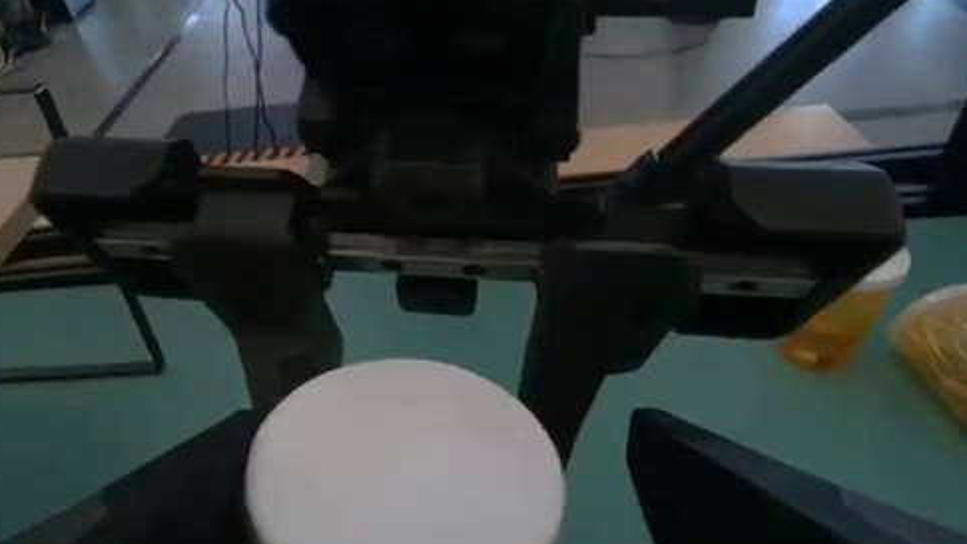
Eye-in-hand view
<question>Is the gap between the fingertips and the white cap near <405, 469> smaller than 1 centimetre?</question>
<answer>No</answer>
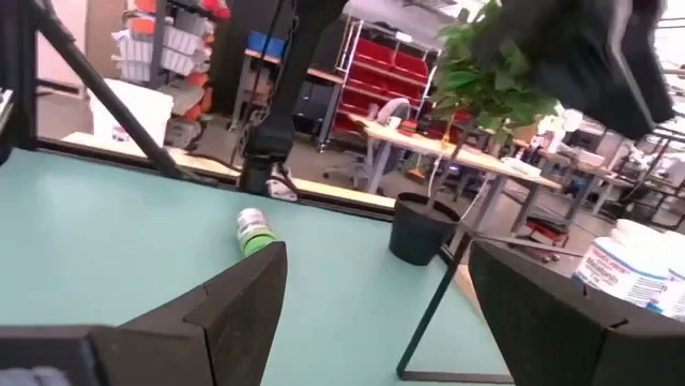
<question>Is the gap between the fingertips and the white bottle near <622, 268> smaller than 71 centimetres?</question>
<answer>Yes</answer>
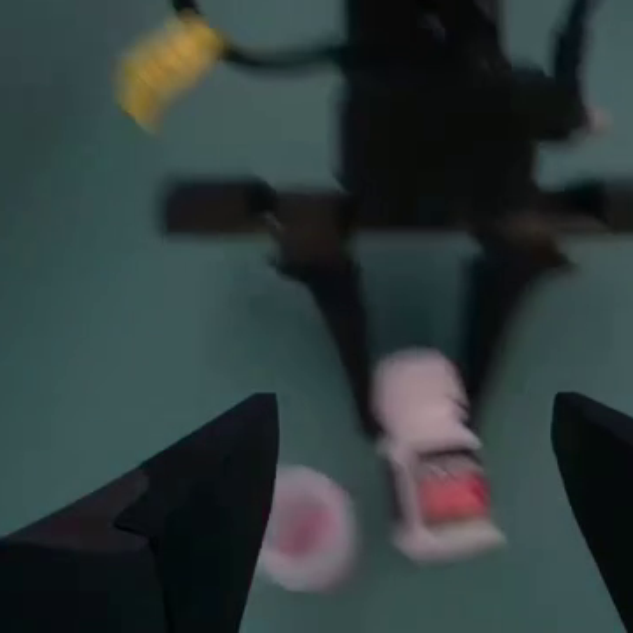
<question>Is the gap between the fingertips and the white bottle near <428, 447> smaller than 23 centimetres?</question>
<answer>Yes</answer>
